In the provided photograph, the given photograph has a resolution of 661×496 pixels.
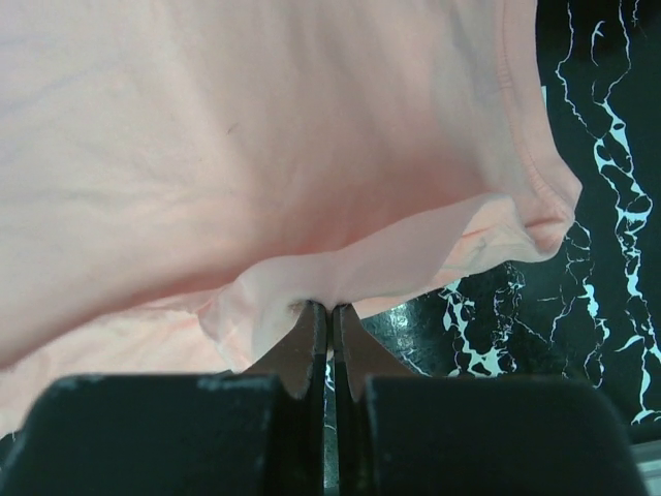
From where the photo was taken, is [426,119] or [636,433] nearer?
[426,119]

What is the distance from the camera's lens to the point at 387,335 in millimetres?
335

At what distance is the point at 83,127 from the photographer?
29.5 cm

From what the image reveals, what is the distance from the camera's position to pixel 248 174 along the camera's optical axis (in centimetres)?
29.8

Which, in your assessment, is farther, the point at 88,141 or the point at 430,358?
the point at 430,358

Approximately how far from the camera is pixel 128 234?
31.6 centimetres

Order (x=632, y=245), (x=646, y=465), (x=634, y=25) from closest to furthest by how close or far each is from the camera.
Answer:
(x=634, y=25) < (x=632, y=245) < (x=646, y=465)

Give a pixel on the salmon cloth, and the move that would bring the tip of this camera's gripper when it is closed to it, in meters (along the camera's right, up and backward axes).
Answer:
[258,134], offset (-0.053, 0.104, -0.141)

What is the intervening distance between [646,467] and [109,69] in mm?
543

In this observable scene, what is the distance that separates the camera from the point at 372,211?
30.2 centimetres

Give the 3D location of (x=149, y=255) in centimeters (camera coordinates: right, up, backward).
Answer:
(-14.7, -0.3, -31.9)

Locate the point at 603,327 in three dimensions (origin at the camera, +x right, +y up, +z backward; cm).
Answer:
(21.9, -6.1, -32.6)

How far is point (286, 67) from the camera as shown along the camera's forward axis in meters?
0.278

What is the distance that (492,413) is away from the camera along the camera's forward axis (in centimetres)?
3.2

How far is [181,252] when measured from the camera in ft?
1.041

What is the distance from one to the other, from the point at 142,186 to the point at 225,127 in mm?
80

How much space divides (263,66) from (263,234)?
11.9cm

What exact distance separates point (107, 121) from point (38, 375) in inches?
8.68
